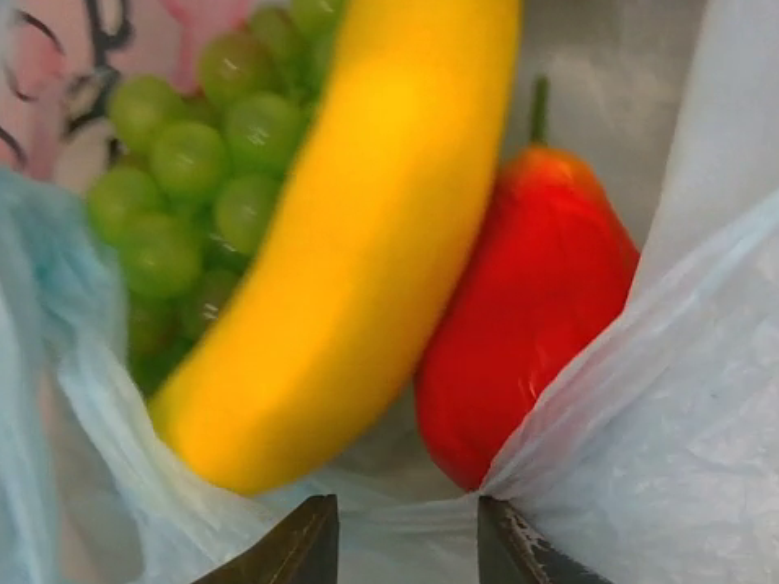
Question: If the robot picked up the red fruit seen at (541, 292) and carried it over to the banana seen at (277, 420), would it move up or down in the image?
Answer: Down.

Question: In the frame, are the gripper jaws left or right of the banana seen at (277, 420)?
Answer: Right.

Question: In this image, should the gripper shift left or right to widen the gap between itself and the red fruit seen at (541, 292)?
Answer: Left.

